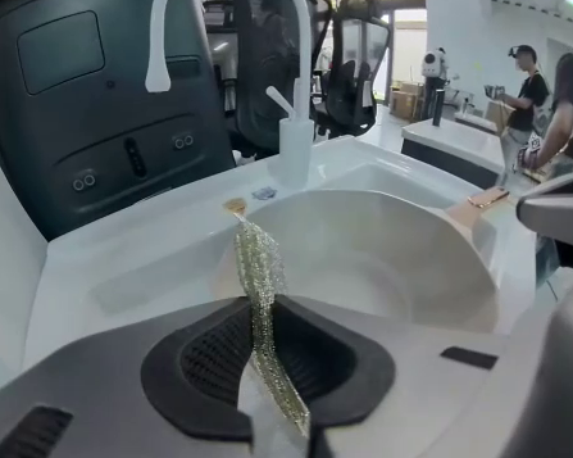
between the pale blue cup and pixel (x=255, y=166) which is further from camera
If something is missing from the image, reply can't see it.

can't see it

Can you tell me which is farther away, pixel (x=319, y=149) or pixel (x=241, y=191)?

Pixel (x=319, y=149) is further.

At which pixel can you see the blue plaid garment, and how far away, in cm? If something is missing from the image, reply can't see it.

can't see it

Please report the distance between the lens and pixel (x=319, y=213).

It's roughly 32.8 centimetres from the lens.

